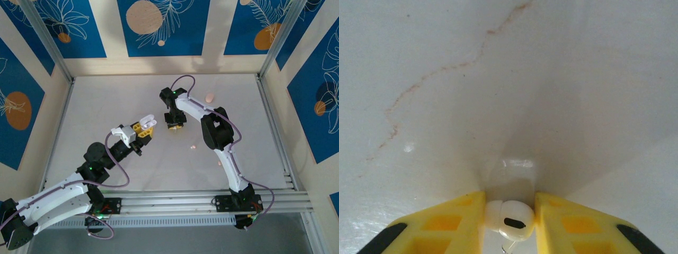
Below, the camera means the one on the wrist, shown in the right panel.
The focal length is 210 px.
<question>For my lab report, what is the width of the white earbud at (509,220), in cm?</question>
<answer>2.0 cm</answer>
<question>how far the white earbud at (509,220) from the pale table at (561,79)
A: 11.6 cm
B: 23.6 cm
C: 2.8 cm
D: 5.7 cm</question>
<answer>D</answer>
<question>distance from camera to the pale table at (561,79)?
A: 3.6 cm
B: 6.8 cm
C: 1.0 cm
D: 1.9 cm</question>
<answer>B</answer>
<question>What distance separates the white earbud at (509,220) from the camera?
A: 8.2 cm
B: 14.1 cm</question>
<answer>A</answer>
